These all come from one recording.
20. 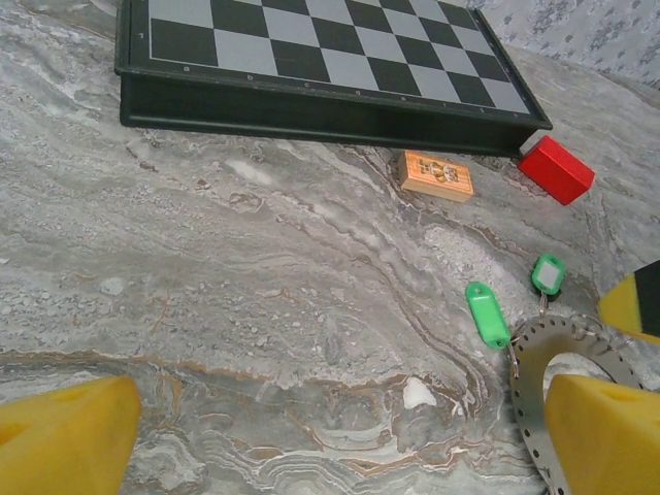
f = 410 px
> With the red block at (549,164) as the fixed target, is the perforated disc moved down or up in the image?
up
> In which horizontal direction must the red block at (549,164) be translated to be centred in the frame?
left
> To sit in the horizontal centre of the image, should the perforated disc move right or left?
left
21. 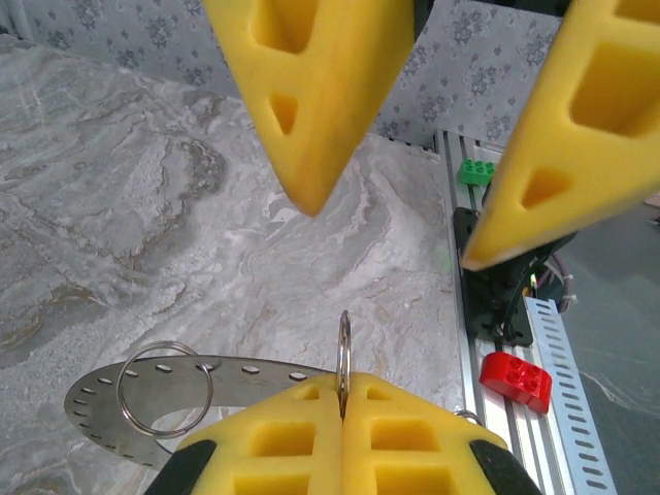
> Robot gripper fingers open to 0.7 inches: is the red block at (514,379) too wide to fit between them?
yes
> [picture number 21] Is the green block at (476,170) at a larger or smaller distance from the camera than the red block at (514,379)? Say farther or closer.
farther
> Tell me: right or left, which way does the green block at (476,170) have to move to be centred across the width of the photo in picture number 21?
left
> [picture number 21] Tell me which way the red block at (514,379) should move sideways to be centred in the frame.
left
